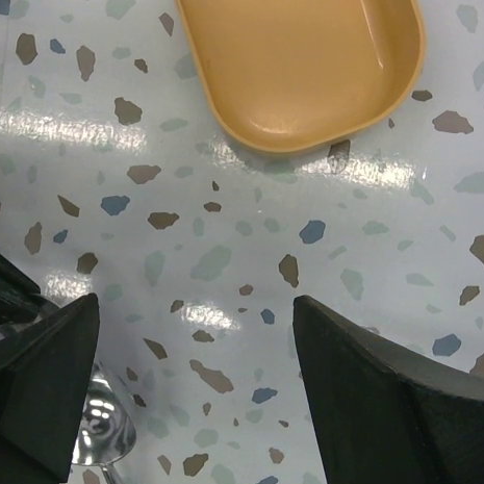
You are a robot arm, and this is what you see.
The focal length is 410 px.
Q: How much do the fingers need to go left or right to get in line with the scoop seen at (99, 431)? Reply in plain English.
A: That's 2.3 inches to the left.
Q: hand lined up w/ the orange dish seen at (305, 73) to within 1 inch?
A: Nope
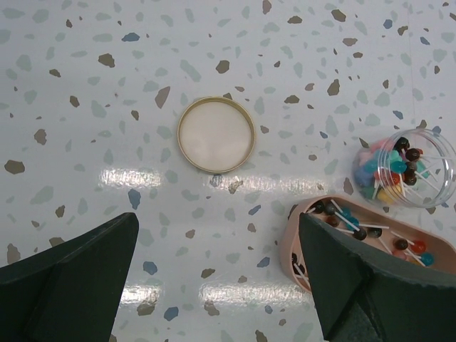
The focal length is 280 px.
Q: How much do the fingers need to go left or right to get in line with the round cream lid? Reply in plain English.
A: That's 0.4 inches to the left.
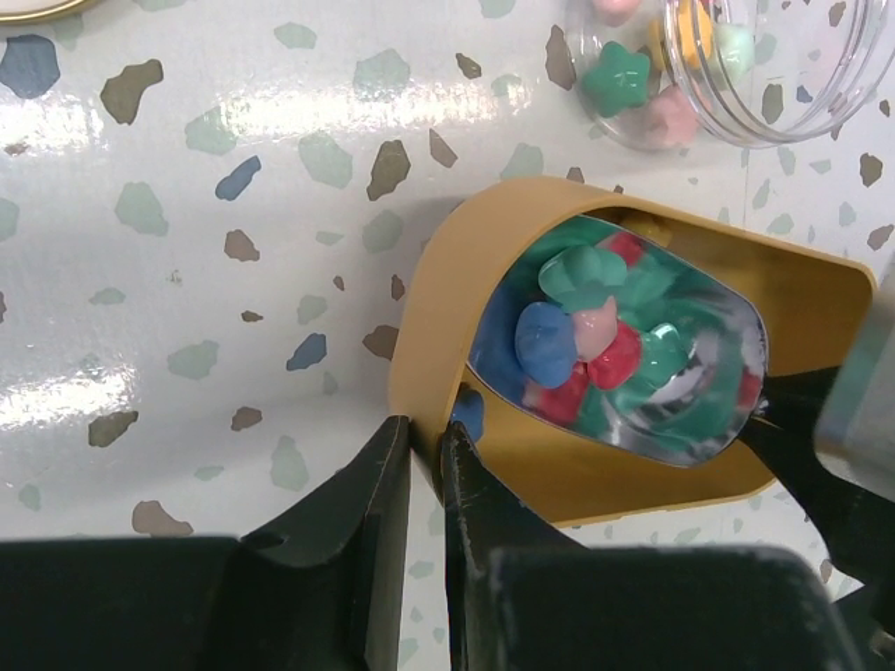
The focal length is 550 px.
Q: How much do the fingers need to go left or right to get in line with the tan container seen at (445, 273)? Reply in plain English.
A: That's 0.2 inches to the right.
